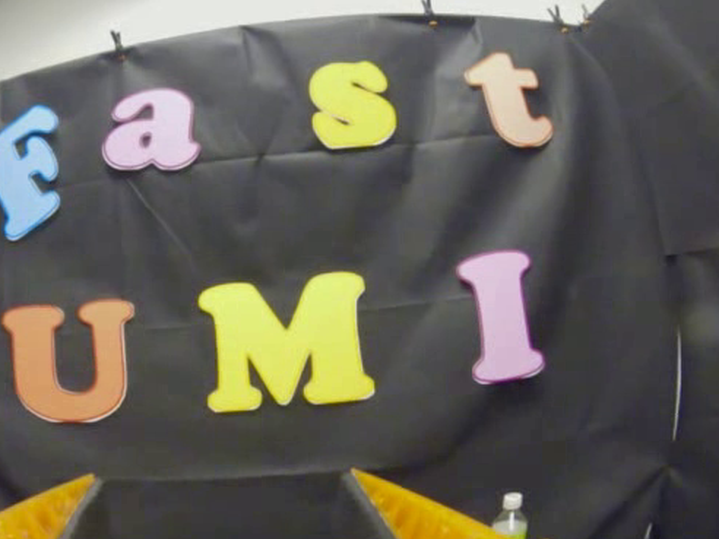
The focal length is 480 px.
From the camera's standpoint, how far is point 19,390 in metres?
0.828

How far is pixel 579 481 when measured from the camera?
93.2 centimetres

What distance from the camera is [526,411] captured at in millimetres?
976

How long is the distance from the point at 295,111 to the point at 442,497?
3.463ft

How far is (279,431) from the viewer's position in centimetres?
93.4

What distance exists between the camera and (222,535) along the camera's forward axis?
33.82 inches

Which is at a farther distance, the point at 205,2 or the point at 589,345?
the point at 205,2

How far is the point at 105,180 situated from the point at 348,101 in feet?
2.047

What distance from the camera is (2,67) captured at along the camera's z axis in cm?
131.1

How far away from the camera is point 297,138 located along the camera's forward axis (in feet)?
3.488

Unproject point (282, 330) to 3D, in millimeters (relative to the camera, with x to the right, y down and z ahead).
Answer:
(-161, 148, 986)

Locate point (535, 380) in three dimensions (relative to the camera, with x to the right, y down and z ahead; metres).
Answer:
(0.413, 0.267, 0.992)

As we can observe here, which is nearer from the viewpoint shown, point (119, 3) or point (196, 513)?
point (196, 513)

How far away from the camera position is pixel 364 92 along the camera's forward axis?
1.100 metres

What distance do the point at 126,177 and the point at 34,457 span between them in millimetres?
792

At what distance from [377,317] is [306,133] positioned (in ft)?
1.656

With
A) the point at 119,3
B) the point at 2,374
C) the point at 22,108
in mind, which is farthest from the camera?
the point at 119,3

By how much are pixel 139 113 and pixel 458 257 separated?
0.853m

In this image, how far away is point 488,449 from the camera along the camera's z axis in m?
0.956

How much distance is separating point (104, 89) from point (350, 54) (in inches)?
25.46

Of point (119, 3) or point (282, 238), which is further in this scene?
point (119, 3)

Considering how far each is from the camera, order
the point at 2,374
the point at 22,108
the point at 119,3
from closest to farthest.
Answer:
the point at 2,374 < the point at 22,108 < the point at 119,3

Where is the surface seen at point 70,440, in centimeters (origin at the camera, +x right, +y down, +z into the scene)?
(-62.0, 43.9, 83.9)
